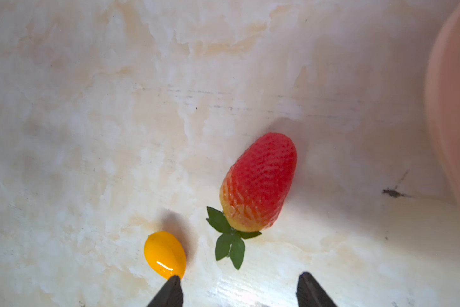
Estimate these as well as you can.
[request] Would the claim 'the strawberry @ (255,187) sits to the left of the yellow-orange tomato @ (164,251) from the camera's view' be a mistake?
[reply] Yes.
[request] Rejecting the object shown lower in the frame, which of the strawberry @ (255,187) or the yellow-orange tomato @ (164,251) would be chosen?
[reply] The strawberry.
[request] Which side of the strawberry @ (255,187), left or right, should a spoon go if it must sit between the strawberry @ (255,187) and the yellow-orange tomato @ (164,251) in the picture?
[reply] Left.
